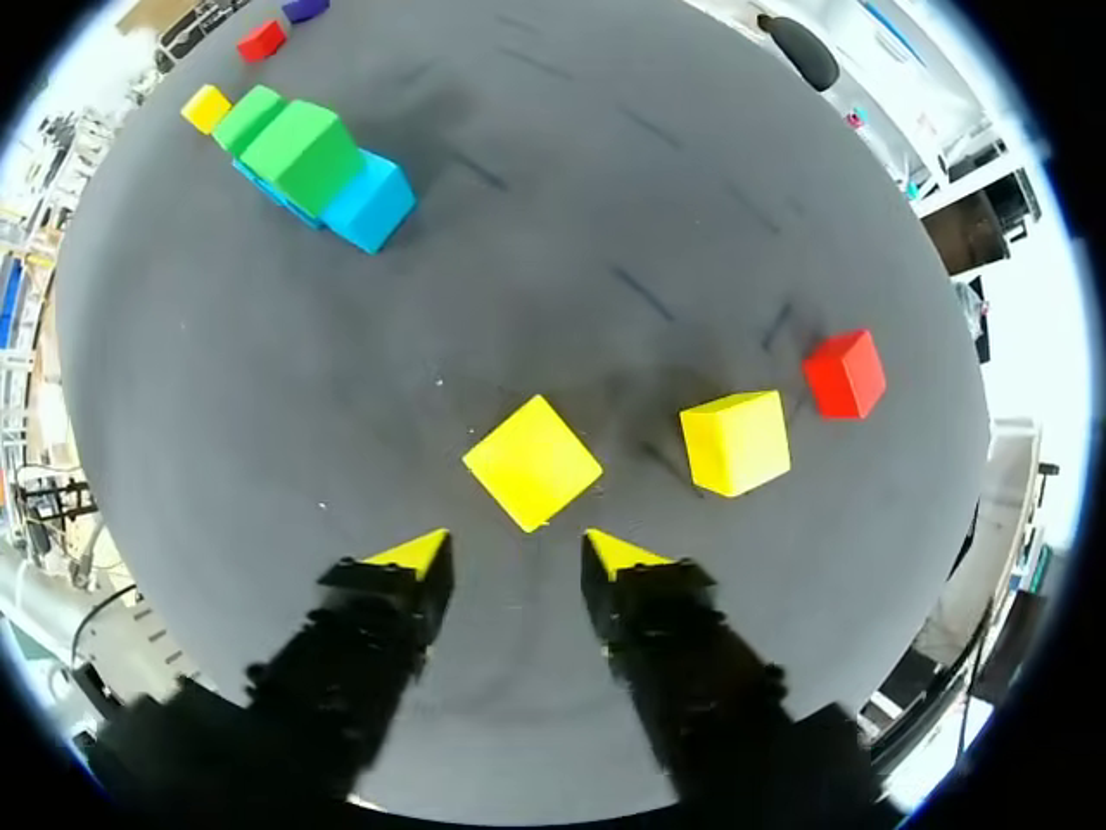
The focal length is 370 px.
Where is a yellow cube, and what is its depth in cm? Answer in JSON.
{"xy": [531, 462], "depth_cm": 10.4}
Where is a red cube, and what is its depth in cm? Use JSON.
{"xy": [842, 370], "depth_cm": 11.1}
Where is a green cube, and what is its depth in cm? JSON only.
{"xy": [305, 154], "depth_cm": 7.8}
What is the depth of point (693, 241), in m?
0.14
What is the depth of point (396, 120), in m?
0.14
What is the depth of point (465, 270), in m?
0.14
